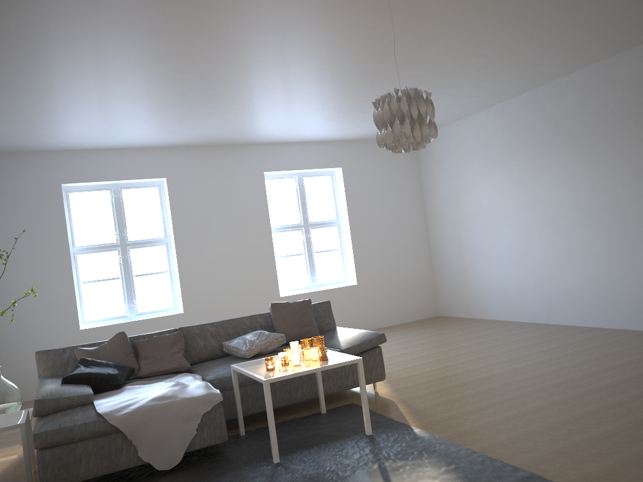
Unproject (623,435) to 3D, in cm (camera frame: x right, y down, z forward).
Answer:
(166, 102, 306)

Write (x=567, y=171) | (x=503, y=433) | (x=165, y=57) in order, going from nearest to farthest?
(x=503, y=433), (x=165, y=57), (x=567, y=171)

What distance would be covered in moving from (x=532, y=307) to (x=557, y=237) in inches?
38.5

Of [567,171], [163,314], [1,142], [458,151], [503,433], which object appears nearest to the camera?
[503,433]

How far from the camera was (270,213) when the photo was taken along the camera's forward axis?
784cm

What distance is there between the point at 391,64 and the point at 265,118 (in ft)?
5.90

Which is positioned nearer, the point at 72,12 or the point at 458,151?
the point at 72,12

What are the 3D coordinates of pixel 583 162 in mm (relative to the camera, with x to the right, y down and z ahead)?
(2840, -944, 6046)

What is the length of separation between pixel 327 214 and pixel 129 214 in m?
2.78

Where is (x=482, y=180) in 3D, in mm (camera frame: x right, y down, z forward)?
(2160, -931, 7466)

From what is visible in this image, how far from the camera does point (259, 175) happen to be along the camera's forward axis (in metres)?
7.54

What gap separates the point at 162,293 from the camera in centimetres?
714

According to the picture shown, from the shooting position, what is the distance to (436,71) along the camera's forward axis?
17.5ft

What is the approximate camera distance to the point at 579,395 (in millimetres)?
3840

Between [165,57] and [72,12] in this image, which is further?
[165,57]

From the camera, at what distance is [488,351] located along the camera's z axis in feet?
18.5

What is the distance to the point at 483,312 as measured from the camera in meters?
7.75

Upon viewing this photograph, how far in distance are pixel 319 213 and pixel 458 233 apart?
204 cm

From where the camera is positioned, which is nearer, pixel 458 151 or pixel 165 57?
pixel 165 57

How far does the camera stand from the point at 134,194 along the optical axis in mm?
7066

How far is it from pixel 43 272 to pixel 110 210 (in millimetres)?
1102

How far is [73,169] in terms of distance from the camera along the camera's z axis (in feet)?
21.5

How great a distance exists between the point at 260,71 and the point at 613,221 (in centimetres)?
392
